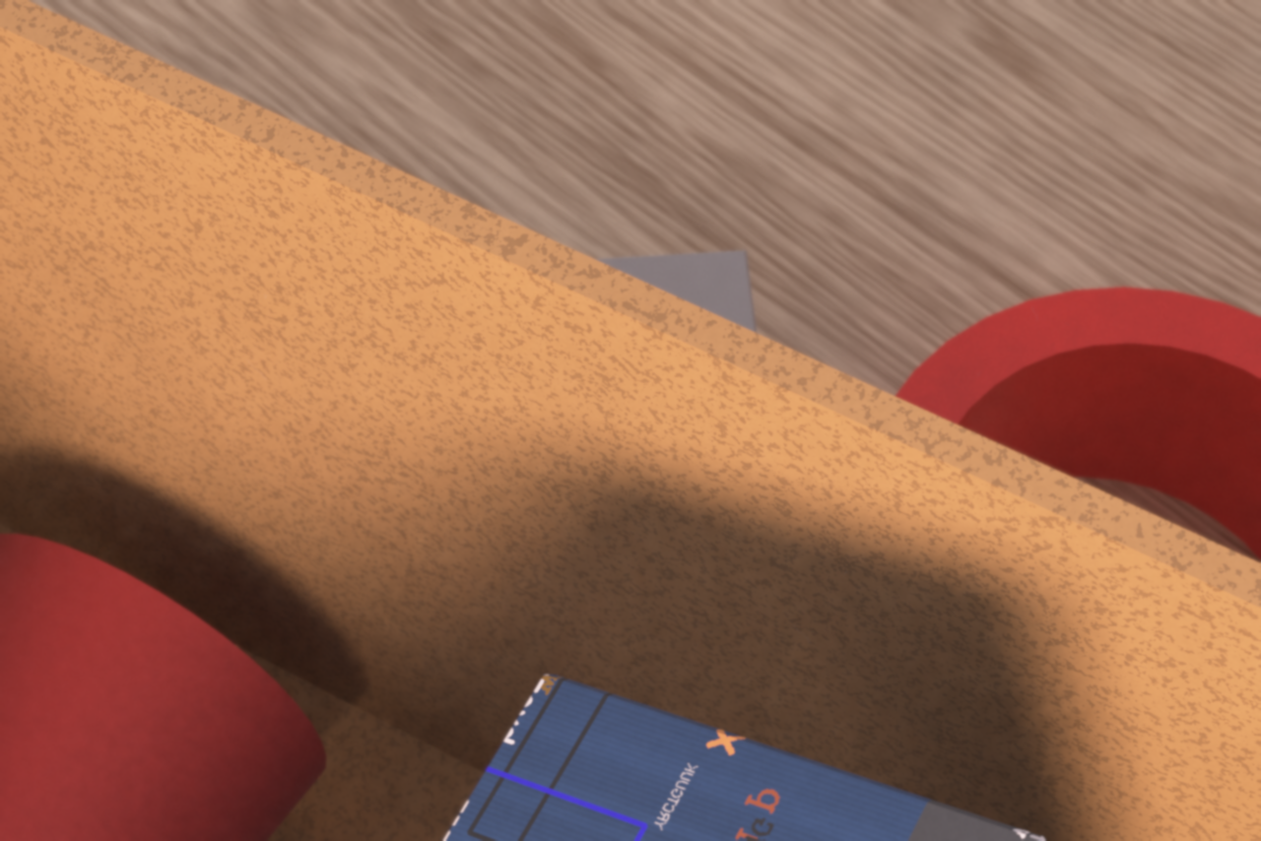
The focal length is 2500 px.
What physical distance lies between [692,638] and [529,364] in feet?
0.194

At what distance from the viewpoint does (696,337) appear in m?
0.288

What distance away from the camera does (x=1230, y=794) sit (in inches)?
12.17

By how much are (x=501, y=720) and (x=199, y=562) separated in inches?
2.34

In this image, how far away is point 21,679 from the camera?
0.376 m

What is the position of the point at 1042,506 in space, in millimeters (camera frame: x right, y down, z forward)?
(46, 10, 278)

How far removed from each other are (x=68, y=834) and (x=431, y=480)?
7.8cm

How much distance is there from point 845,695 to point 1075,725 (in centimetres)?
3.8

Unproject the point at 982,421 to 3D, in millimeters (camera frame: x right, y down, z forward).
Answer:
(62, 0, 439)

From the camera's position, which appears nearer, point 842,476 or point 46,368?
point 842,476

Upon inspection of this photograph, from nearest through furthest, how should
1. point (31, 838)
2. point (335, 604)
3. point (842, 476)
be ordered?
1. point (842, 476)
2. point (31, 838)
3. point (335, 604)

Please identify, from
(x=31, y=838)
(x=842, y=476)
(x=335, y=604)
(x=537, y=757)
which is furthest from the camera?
(x=335, y=604)

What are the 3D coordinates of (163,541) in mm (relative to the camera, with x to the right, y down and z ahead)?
(-80, 21, 426)

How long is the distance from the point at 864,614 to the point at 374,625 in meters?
0.115

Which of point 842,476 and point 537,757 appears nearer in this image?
point 537,757

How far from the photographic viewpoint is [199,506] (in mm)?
405

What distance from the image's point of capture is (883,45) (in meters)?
0.527

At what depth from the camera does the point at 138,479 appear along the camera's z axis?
40.9 centimetres

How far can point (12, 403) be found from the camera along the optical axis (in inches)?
16.14

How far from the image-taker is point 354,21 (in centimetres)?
52.8

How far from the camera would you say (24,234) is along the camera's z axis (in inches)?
13.97

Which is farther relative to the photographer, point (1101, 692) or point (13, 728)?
point (13, 728)

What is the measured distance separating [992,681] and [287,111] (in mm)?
250
